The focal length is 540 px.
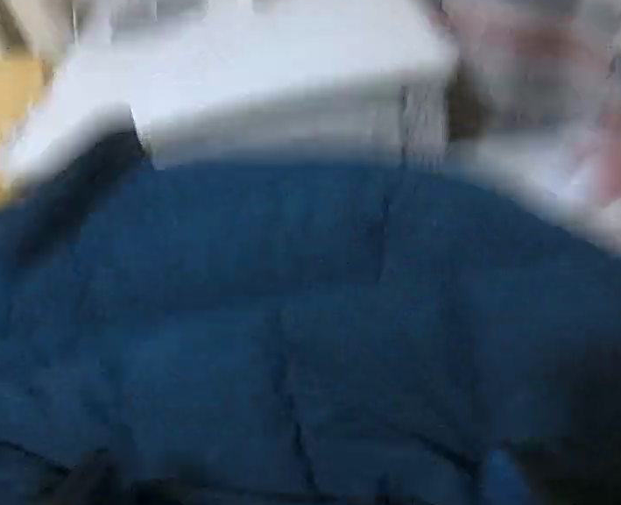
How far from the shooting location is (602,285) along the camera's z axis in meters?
0.140

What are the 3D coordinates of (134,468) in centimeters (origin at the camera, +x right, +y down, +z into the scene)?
(-4.3, 5.2, 11.9)

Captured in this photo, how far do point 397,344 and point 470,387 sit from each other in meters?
0.022

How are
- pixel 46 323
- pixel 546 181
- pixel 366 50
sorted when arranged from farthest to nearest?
1. pixel 366 50
2. pixel 546 181
3. pixel 46 323

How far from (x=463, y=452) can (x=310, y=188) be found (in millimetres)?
111

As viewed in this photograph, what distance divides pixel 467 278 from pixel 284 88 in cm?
44.9

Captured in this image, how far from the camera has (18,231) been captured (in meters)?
0.201

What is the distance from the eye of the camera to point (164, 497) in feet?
0.355

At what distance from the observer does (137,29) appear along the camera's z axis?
0.720 metres

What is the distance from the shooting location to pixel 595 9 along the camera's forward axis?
490 millimetres

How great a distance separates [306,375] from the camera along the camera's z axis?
0.425 ft

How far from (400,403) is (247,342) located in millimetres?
43

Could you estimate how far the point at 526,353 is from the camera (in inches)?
4.94

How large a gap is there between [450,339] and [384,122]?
488 millimetres

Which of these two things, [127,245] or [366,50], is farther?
[366,50]

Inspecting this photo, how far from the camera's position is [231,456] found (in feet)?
0.381

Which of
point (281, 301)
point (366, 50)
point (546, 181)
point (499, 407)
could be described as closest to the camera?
point (499, 407)

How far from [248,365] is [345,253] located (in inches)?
1.92

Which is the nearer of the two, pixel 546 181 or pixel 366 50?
pixel 546 181

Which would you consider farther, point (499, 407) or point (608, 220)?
point (608, 220)

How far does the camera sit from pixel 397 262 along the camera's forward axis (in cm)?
15.6

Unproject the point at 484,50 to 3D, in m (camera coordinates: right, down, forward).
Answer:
(0.202, -0.239, 0.581)

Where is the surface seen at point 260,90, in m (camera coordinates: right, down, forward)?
(-0.052, -0.172, 0.557)
